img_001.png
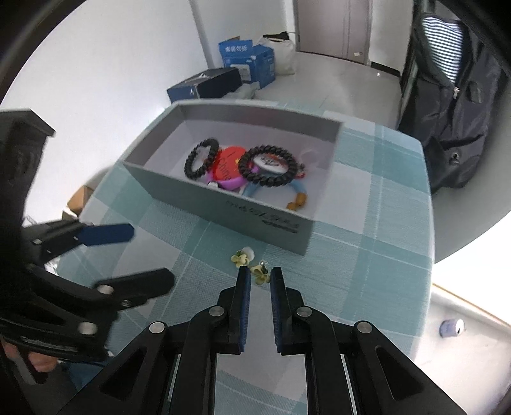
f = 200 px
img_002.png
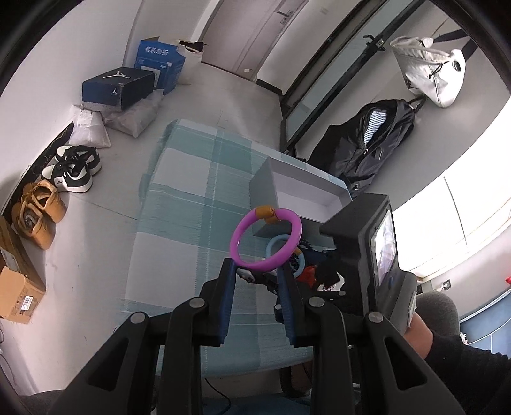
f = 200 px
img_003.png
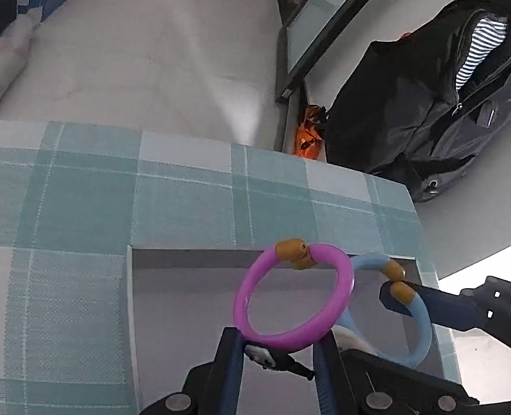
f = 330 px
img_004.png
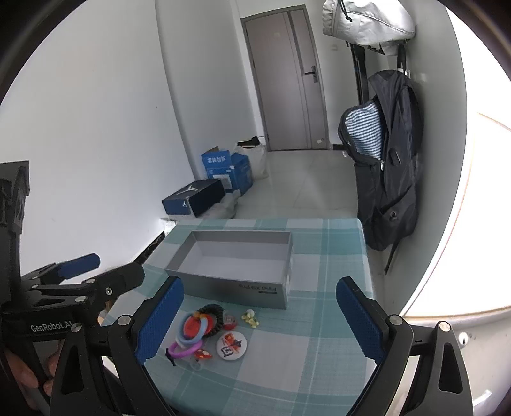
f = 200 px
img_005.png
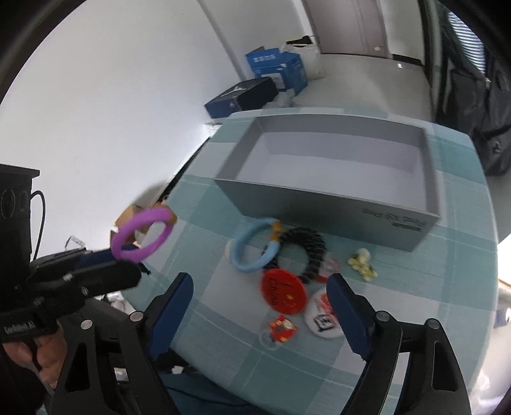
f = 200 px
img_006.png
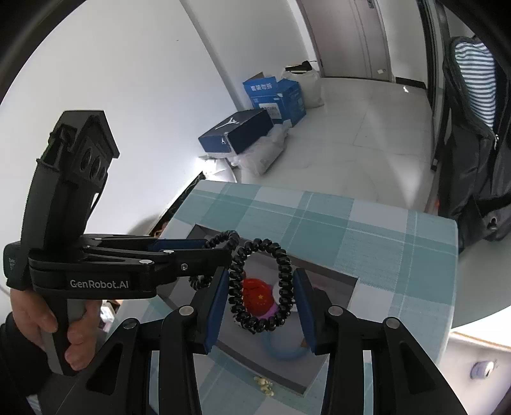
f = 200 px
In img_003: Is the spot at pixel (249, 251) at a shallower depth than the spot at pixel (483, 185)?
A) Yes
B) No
A
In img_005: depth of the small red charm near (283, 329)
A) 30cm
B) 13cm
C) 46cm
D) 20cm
B
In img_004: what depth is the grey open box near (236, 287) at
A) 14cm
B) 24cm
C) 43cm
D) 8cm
B
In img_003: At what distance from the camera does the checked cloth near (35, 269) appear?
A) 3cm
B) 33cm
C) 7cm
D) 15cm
D
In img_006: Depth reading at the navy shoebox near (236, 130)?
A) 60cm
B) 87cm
B
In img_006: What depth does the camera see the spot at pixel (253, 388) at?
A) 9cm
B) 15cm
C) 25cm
B
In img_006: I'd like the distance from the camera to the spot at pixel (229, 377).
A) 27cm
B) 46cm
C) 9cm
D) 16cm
D
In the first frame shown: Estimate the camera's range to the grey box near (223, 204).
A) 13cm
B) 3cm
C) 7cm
A
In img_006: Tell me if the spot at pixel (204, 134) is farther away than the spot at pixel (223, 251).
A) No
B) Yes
B
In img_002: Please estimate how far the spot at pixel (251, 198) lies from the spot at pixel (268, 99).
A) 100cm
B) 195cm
B
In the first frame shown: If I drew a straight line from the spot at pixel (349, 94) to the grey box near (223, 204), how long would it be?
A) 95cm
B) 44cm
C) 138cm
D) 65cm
C
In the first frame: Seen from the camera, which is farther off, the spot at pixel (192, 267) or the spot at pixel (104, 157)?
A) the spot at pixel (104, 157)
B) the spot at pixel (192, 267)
A
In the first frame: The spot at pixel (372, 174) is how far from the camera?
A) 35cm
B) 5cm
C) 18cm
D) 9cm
C
